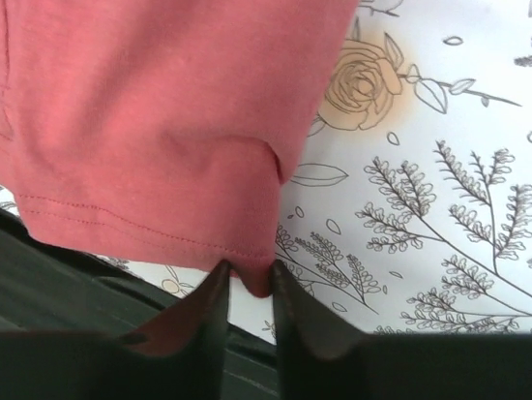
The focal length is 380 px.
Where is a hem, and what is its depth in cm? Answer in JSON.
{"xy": [128, 232], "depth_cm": 14.6}
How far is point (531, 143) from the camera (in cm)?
10.6
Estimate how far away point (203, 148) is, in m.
0.123
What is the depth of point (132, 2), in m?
0.107
